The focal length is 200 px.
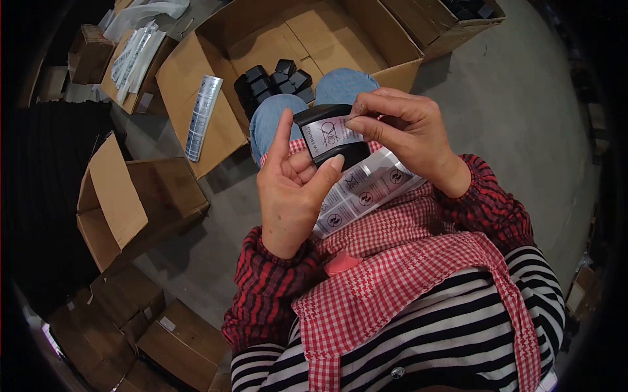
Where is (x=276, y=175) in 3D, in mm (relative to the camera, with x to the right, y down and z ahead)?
(-30, -23, 185)

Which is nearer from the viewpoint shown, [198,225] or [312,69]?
[312,69]

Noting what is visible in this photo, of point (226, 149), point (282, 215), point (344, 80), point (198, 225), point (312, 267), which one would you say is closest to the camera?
point (282, 215)

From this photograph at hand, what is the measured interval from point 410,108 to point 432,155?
0.155 ft

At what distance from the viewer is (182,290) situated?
104.7 cm

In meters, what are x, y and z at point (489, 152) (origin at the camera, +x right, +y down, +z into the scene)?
(0.838, -0.223, 0.630)

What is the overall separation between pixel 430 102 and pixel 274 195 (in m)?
0.17

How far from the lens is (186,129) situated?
1.776 ft

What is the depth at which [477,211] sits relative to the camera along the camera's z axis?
182mm

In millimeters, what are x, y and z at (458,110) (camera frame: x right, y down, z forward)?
(658, -396, 637)

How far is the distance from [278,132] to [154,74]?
77.6cm

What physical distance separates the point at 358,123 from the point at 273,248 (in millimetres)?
149

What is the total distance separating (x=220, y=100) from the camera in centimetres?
50.1

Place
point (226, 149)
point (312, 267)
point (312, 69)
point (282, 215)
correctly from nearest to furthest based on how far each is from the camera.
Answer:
point (282, 215) → point (312, 267) → point (226, 149) → point (312, 69)

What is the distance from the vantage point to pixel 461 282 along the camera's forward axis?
0.15 m

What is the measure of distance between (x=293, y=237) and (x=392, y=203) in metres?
0.21

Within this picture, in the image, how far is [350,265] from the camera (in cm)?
23.7

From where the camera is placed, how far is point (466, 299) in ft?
0.42

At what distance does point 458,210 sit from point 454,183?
62 millimetres

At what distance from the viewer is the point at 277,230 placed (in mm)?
186

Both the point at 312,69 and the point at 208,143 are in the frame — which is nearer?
the point at 208,143

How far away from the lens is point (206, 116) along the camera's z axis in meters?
0.51

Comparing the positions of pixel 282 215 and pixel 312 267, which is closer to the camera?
pixel 282 215
